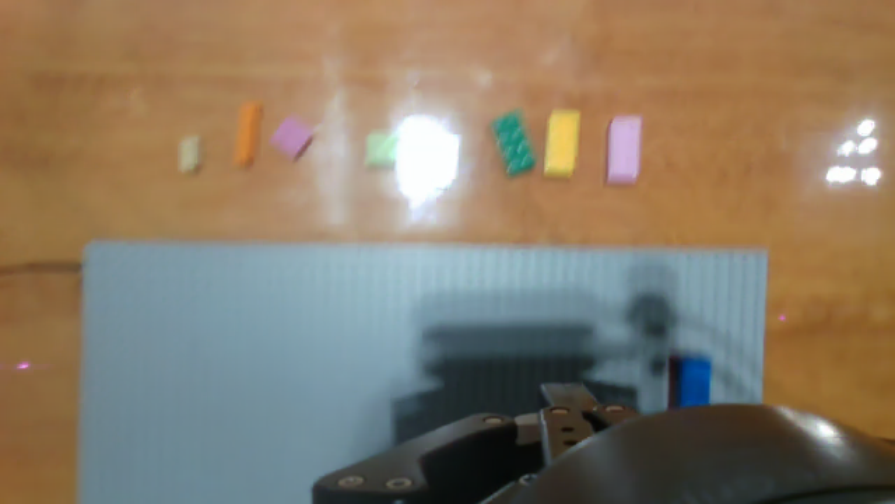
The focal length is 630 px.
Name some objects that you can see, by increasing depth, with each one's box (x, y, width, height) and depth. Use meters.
1. pink toy brick: [271, 118, 42, 42], 0.345 m
2. orange toy brick: [235, 102, 27, 66], 0.347 m
3. blue toy brick: [678, 357, 34, 50], 0.347 m
4. light green toy brick: [365, 132, 34, 35], 0.350 m
5. yellow toy brick: [544, 109, 36, 69], 0.351 m
6. green toy brick: [492, 111, 44, 65], 0.352 m
7. gray baseplate: [78, 242, 690, 262], 0.352 m
8. pink toy brick: [607, 116, 35, 69], 0.353 m

